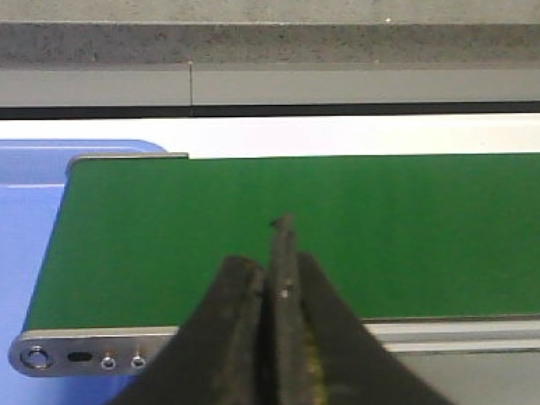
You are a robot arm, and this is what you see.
**Give the depth of point 423,102 relative to the camera.**
approximately 0.64 m

**What's the depth to point 113,147?**
approximately 0.53 m

**What's the distance to point 511,288 from the camera position?**
approximately 0.37 m

**More than 0.3 m between the camera and point 472,25?**
yes

**Let me know the depth of point 256,243.**
approximately 0.39 m

**Which of point 275,253 and point 78,321 is at the front, depth-wise?**
point 275,253

